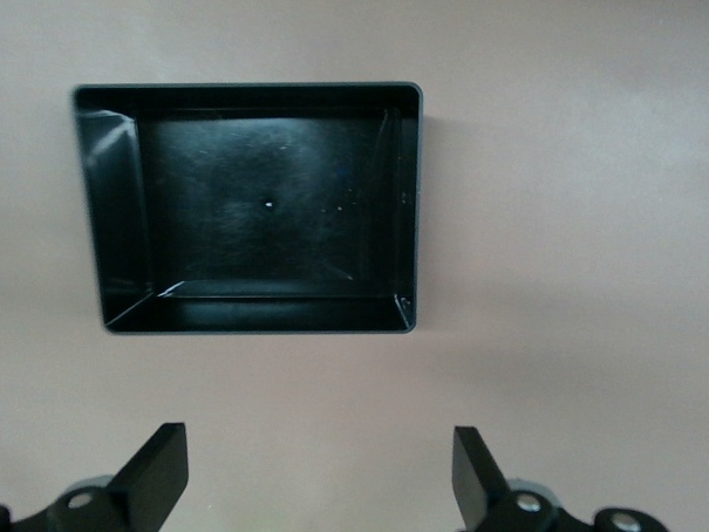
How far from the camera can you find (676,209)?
0.53 m

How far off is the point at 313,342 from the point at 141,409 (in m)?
0.24

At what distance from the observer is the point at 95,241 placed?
17.88 inches

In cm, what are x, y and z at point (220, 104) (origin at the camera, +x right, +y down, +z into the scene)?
(-14.5, -17.5, 49.2)

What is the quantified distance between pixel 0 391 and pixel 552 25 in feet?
2.61

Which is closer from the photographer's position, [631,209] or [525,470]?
[631,209]

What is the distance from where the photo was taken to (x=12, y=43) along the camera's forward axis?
490mm

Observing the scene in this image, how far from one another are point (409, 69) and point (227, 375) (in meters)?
0.42

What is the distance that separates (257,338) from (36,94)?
36.9cm

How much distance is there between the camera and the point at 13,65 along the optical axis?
495 mm

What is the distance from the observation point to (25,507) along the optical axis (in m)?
0.61

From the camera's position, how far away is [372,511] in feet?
2.03

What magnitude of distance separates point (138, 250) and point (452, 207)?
369mm

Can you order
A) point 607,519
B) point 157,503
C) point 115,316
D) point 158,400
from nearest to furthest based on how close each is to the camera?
1. point 607,519
2. point 157,503
3. point 115,316
4. point 158,400

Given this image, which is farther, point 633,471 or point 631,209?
point 633,471

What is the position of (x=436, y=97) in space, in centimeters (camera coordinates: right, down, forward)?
(9.1, -18.6, 50.4)

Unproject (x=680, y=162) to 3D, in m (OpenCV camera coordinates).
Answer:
(0.374, -0.119, 0.518)

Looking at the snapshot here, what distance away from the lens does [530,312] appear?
0.56m

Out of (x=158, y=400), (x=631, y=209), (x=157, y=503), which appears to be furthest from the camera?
(x=158, y=400)

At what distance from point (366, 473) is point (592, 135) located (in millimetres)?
506

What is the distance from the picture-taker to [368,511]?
61.8 cm

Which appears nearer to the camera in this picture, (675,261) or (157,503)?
(157,503)

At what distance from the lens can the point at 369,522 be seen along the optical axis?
622 mm
